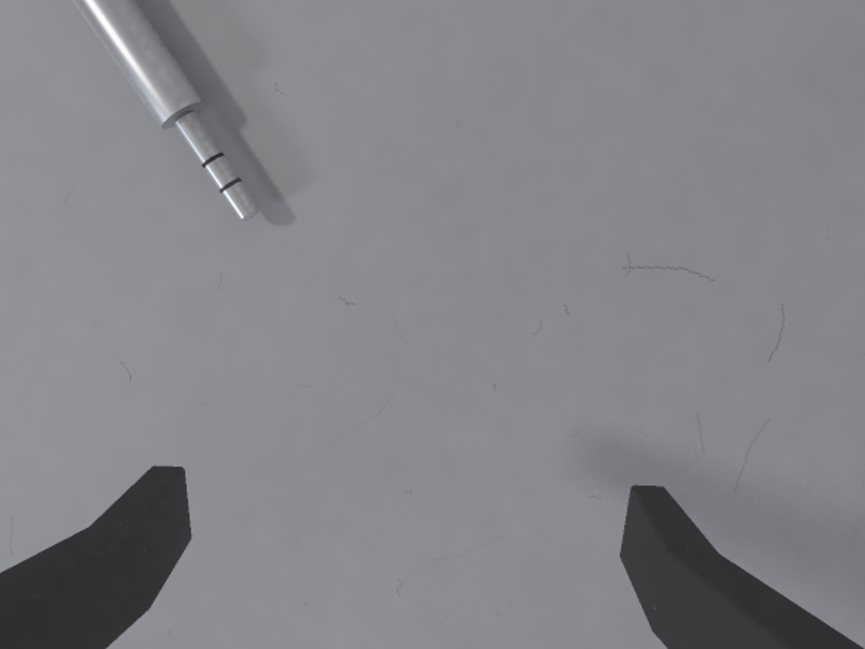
[request] The plug — how far ahead of the fingertips along the approach axis in centimetres?
[reply] about 6.8 cm
[request] The spot at pixel (833, 374) — how far ahead of the fingertips along the approach axis in centimetres?
[reply] about 7.0 cm
[request] The spot at pixel (661, 436) — how far ahead of the fingertips along the approach axis in centimetres?
[reply] about 7.3 cm
[request] lateral/vertical alignment correction for the plug
(in centimetres)
[reply] left by 6.4 cm and up by 7.8 cm
[request] Determine the left-right offset of the spot at pixel (833, 374) from the fingertips. (in centimetres)
[reply] right by 11.6 cm
[request] quick check: the spot at pixel (661, 436) left or right of the tool tip
[reply] right
